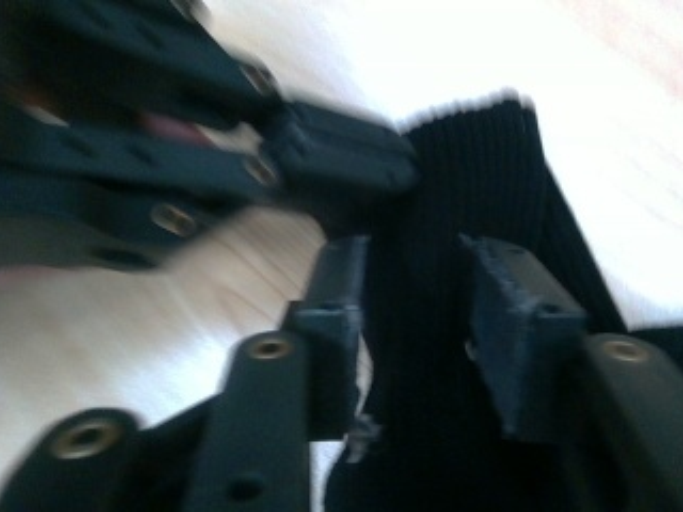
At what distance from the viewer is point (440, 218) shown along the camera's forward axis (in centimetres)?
11.8

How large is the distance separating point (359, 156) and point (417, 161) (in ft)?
0.051

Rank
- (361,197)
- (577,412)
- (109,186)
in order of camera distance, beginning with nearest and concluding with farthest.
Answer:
(577,412), (109,186), (361,197)

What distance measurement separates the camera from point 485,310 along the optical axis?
8.8cm

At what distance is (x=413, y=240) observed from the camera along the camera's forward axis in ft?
0.381

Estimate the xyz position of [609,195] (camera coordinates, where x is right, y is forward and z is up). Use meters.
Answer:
(0.083, 0.138, 0.019)

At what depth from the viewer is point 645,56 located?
147 millimetres

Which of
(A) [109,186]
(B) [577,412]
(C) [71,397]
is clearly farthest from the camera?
(C) [71,397]

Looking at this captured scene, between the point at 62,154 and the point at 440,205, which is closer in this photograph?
the point at 62,154

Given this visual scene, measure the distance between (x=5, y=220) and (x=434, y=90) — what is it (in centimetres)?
12.9

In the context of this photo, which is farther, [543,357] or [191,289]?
[191,289]

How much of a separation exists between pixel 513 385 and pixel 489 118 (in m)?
0.082

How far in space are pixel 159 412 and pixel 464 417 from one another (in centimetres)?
9.5

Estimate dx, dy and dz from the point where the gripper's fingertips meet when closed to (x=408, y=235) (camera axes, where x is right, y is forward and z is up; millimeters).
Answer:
(1, 5, 12)

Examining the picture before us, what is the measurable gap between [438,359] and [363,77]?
0.342ft

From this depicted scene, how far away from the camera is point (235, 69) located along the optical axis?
0.111m

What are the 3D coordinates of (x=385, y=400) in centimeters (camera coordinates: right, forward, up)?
(1.1, 11.2, -3.5)

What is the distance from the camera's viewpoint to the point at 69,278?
16.4cm

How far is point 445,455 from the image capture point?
103 millimetres

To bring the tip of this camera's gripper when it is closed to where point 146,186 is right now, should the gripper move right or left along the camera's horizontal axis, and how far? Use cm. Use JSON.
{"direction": "left", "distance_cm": 5.3}

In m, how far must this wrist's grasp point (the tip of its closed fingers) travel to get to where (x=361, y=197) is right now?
0.024

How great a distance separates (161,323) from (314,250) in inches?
2.17

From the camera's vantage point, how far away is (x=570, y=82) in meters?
0.149

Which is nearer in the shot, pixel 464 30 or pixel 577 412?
pixel 577 412

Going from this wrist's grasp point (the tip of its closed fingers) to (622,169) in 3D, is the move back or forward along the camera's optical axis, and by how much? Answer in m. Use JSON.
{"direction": "forward", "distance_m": 0.028}

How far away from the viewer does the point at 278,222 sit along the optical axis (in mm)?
155

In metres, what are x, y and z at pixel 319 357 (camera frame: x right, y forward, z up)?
(-0.003, 0.073, -0.016)
